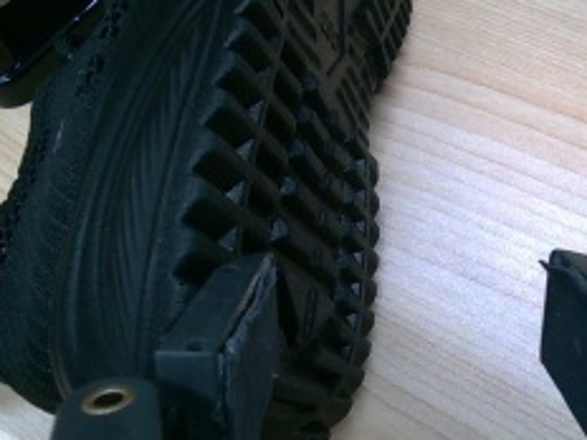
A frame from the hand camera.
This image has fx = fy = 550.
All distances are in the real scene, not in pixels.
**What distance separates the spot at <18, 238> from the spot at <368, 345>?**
9.5 centimetres

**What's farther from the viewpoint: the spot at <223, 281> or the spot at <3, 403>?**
the spot at <3, 403>

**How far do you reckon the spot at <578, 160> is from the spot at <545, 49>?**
5.4 centimetres

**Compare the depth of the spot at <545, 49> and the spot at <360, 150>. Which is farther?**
the spot at <545, 49>

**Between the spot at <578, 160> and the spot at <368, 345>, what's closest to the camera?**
the spot at <368, 345>

